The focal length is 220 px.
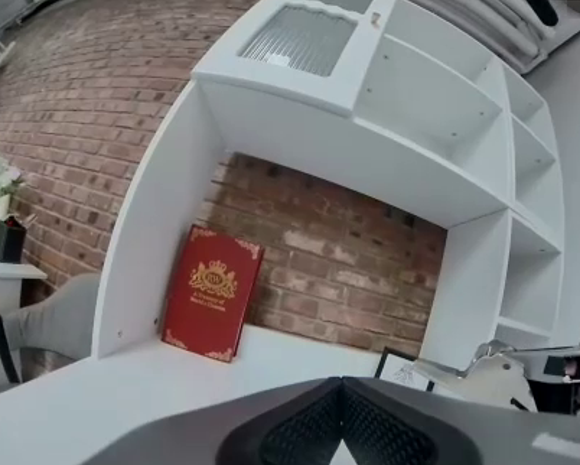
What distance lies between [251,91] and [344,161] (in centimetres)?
23.7

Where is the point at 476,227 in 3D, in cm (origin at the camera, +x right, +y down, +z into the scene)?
(46.9, -3.2, 43.1)

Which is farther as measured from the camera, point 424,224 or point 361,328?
point 424,224

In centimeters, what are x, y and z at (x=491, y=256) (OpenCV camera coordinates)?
(44.3, 3.6, 35.3)

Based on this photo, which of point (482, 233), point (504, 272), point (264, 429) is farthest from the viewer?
point (482, 233)

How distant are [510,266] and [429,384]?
0.505 m

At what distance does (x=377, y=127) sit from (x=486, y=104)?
1.412 ft

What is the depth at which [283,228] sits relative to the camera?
63.9 centimetres

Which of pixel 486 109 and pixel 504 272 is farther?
pixel 486 109

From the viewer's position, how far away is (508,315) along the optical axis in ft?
1.406

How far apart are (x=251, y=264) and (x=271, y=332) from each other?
181mm

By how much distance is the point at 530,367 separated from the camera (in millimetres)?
101

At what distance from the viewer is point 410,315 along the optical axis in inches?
23.02

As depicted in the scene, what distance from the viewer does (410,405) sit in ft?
0.188

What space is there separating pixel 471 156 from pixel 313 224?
0.534 metres

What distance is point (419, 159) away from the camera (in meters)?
0.368

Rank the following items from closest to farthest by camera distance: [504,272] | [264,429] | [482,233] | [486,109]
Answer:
[264,429] < [504,272] < [482,233] < [486,109]

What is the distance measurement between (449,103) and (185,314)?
2.921 feet

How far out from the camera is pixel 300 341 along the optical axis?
502 millimetres

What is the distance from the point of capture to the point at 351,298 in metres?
0.597

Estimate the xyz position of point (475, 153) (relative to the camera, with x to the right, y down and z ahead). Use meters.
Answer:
(0.533, -0.266, 0.501)

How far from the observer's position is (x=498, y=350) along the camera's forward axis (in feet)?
0.455

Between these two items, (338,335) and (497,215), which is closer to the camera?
(497,215)
